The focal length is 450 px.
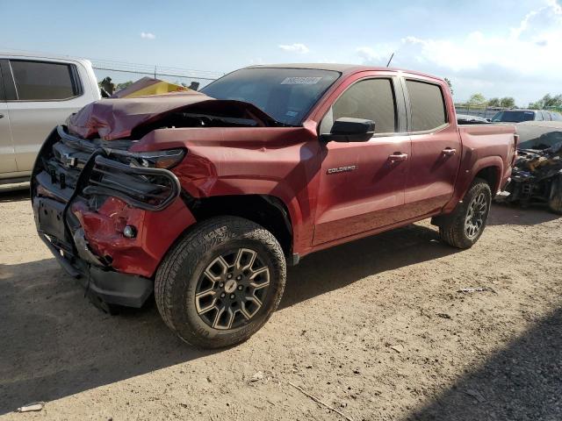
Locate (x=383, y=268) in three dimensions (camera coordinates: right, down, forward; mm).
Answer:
(1032, 589, 4539)

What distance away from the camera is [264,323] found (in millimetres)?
3166

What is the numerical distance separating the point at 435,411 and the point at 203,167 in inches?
75.1

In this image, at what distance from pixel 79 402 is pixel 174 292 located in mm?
752

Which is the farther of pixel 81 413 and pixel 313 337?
pixel 313 337

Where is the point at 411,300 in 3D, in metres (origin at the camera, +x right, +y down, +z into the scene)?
(1.12, 0.77, 3.87)

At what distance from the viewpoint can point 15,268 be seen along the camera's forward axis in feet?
13.1

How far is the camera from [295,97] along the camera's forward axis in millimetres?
3568

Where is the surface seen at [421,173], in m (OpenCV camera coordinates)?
(1.31, -0.35, 4.20)

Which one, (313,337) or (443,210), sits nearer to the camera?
(313,337)

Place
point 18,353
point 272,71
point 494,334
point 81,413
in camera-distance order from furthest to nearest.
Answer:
point 272,71 → point 494,334 → point 18,353 → point 81,413

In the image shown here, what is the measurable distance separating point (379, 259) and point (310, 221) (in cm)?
179

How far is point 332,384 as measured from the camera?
2.69 m

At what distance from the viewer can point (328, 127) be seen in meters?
3.39

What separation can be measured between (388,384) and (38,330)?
2342mm

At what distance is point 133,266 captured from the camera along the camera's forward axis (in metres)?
2.61

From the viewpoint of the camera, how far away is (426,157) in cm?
422

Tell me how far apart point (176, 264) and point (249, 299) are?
623 mm

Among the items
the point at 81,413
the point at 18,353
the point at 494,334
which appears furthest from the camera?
the point at 494,334

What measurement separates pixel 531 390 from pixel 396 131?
7.42 ft

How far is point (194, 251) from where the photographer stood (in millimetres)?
2648

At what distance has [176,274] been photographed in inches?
103

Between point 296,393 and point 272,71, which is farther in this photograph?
point 272,71
